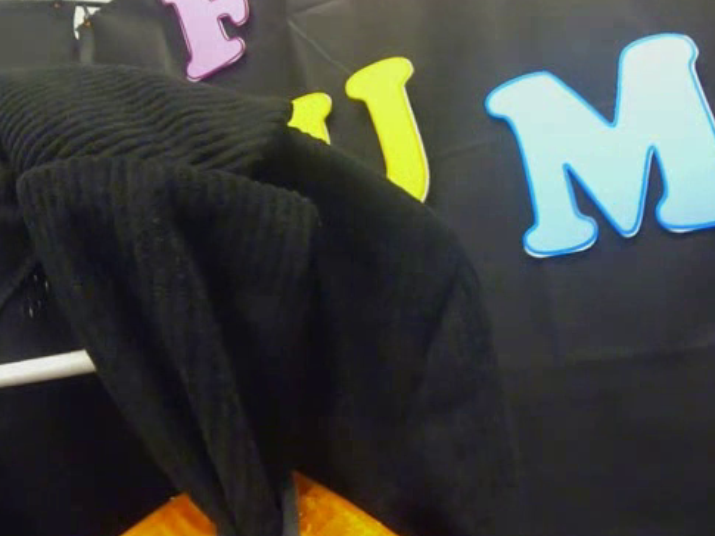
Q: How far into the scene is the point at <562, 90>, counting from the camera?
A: 59.7 centimeters
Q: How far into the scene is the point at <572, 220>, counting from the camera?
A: 61.0 centimeters
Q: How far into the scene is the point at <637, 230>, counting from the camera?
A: 55.8 centimeters
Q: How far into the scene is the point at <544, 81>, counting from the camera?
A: 61.0 centimeters
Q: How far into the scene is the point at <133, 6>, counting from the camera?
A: 96.6 centimeters
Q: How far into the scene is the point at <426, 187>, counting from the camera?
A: 72.1 centimeters
